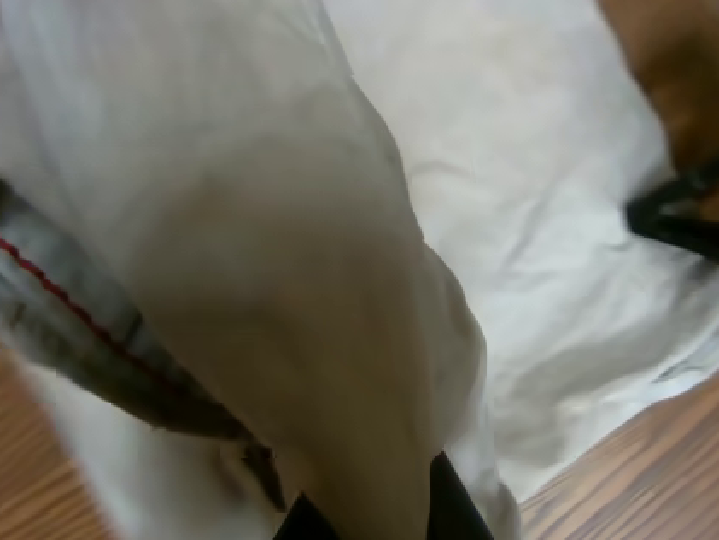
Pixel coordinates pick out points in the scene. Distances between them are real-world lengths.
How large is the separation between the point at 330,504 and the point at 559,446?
25.8 cm

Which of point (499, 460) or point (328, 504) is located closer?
point (328, 504)

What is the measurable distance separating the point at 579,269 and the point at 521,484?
0.120 m

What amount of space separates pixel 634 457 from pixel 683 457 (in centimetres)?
3.0

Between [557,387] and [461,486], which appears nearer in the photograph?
[461,486]

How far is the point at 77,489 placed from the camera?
0.296m

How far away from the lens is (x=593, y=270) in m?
0.287

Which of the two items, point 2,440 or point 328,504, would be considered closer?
point 328,504

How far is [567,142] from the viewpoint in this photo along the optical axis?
28.5cm

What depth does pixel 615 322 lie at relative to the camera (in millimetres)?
292

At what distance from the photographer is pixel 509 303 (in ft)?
0.933

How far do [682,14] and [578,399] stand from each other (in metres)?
0.211

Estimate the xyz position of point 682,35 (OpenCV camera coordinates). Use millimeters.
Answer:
(171, -124, 284)

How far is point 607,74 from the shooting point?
11.20 inches

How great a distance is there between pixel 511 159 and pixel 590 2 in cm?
9.1

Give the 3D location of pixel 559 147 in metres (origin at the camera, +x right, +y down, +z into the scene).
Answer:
(0.105, -0.064, 0.285)

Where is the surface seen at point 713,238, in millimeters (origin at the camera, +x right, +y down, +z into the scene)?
(165, -15, 249)

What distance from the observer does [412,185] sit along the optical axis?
285 millimetres

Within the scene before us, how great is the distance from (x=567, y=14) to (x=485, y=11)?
0.142 ft

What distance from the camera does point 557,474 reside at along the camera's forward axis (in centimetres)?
29.9

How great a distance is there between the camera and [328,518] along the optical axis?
0.067 m
